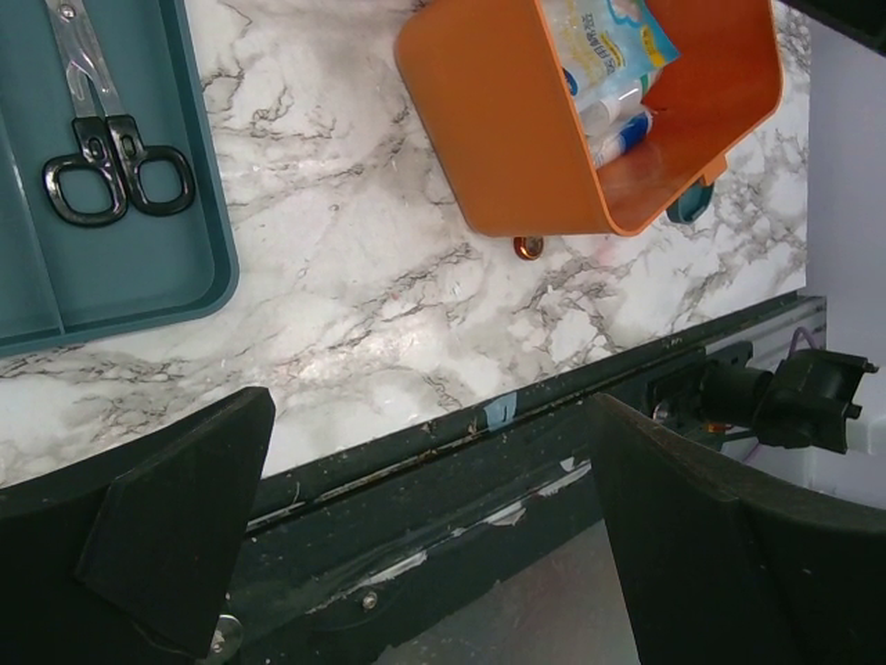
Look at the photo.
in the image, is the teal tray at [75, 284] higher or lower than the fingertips The teal tray at [75, 284] is higher in the image.
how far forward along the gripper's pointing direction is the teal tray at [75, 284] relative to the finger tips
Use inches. It's 3.9 in.
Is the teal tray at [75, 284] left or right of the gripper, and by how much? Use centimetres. 16.7 cm left, roughly.
